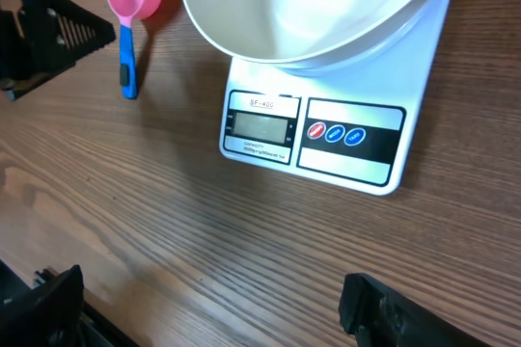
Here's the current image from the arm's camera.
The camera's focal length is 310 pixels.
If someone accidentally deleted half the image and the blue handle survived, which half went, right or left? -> right
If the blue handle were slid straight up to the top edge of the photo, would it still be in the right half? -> no
